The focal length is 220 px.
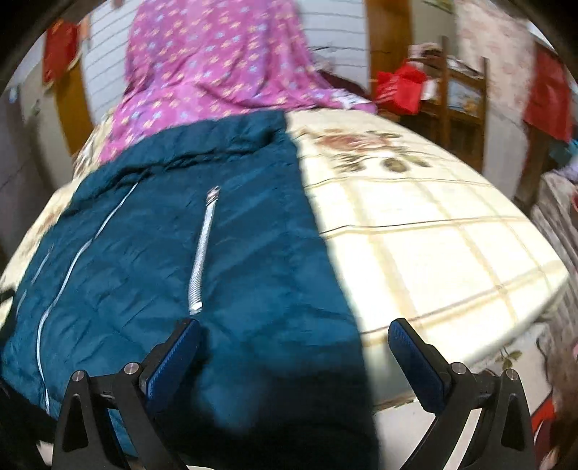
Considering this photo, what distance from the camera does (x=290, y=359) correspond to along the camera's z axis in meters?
0.10

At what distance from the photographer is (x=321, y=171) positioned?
28.2 cm

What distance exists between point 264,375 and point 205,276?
0.259 ft

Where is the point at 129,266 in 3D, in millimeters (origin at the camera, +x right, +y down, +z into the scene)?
(-136, 8, 152)

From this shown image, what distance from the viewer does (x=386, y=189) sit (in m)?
0.24

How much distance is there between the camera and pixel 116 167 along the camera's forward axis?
0.29 m

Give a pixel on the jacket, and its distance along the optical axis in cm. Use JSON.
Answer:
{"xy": [163, 275], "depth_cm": 14.7}

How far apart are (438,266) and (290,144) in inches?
9.86

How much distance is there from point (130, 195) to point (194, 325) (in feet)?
0.88

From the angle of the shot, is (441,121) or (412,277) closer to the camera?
(412,277)

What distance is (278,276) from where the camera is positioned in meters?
0.14

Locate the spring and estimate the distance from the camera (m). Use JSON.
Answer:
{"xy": [202, 250], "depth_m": 0.162}

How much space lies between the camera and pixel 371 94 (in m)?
1.02

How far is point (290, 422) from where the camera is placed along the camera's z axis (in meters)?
0.08

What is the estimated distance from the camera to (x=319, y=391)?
0.299 feet

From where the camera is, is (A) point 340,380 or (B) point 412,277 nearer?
(A) point 340,380

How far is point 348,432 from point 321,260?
0.345ft

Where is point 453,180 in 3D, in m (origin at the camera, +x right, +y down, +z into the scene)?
(0.254, -0.120, 0.267)

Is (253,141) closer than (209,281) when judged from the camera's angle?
No
